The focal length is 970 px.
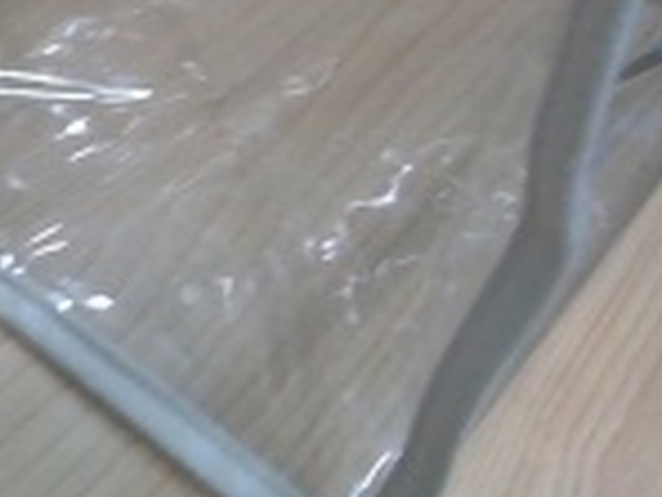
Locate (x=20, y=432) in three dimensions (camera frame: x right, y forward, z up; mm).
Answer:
(-66, 203, -39)

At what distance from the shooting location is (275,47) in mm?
295

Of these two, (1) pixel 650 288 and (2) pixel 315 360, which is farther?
(1) pixel 650 288

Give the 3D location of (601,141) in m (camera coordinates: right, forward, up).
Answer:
(0.077, 0.299, 0.032)

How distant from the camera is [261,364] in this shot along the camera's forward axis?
226 mm

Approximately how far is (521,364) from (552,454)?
0.022 meters

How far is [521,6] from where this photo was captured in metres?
0.332

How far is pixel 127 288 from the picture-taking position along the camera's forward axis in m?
0.231

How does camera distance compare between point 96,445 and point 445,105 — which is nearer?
point 96,445

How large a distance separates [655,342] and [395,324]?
0.064 meters

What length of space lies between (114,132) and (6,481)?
0.103 meters

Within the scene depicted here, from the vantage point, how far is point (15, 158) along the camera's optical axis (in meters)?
0.247

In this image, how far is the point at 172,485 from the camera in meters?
0.205

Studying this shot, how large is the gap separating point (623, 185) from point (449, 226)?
5.6 cm

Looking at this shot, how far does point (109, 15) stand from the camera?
28.8 centimetres

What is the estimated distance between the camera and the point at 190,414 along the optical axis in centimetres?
21.5

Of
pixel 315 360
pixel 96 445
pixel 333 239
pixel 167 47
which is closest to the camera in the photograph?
pixel 96 445

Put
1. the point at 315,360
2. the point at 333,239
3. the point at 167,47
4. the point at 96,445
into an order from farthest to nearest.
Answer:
the point at 167,47, the point at 333,239, the point at 315,360, the point at 96,445

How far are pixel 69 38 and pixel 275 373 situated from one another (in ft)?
0.403

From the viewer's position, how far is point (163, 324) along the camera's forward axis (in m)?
0.227

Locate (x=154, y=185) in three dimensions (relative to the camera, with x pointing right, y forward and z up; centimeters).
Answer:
(-4.7, 25.1, 1.6)

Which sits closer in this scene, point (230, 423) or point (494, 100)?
point (230, 423)

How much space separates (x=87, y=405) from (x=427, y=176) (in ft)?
0.376
